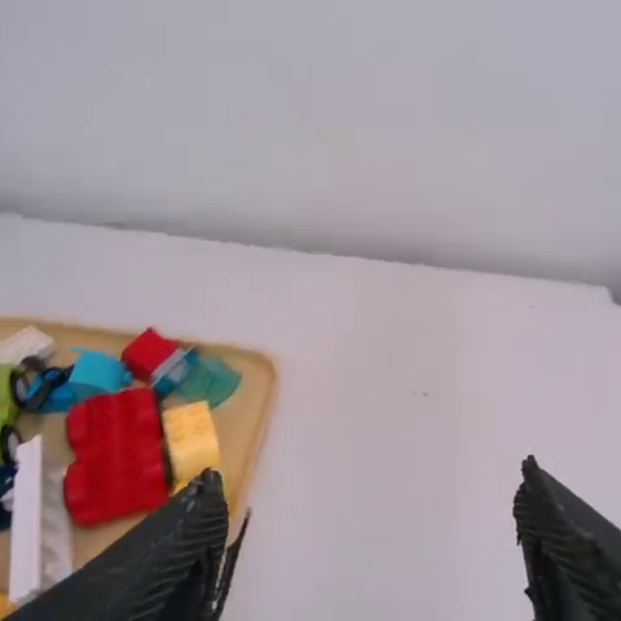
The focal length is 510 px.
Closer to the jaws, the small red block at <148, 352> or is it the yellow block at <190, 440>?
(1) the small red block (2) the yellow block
(2)
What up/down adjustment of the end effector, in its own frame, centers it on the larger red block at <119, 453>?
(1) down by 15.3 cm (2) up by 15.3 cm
(1)
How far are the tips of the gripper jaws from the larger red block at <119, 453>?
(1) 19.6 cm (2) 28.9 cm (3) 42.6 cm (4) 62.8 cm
(2)
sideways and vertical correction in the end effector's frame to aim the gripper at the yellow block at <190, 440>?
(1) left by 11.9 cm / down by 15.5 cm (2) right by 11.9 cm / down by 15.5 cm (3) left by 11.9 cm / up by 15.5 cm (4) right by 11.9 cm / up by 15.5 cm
(1)
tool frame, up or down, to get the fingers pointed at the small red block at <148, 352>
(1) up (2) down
(2)
